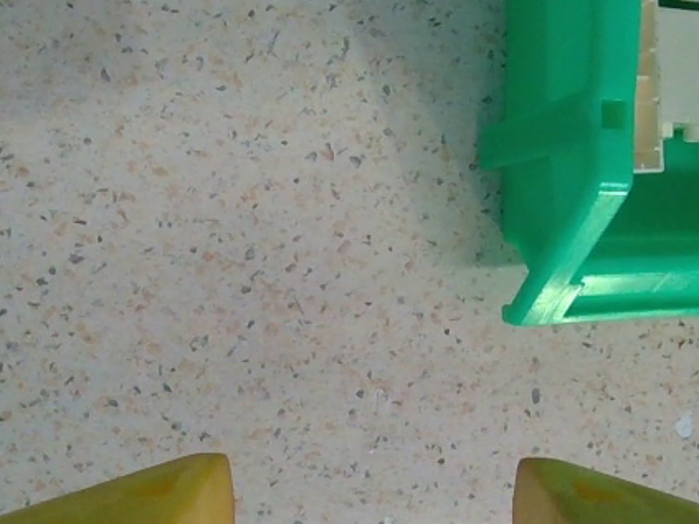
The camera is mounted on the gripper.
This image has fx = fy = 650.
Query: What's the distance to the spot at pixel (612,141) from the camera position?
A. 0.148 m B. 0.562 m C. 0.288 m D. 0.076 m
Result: A
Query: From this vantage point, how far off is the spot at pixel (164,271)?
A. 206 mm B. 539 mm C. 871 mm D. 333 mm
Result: A
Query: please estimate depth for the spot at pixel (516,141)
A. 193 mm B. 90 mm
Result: A
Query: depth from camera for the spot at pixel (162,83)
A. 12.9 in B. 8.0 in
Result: B
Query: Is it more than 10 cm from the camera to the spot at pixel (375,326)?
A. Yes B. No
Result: A
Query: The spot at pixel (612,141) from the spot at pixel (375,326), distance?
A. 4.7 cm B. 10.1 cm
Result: B
